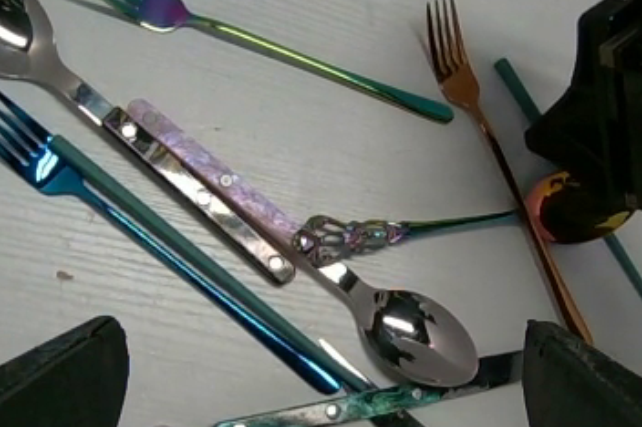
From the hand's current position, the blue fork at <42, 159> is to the left.
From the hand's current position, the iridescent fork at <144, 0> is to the left.
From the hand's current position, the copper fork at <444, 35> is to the right.
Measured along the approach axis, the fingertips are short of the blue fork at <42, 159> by 15 cm.
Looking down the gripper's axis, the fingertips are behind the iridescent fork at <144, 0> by 24 cm.
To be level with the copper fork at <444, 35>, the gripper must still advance 27 cm.
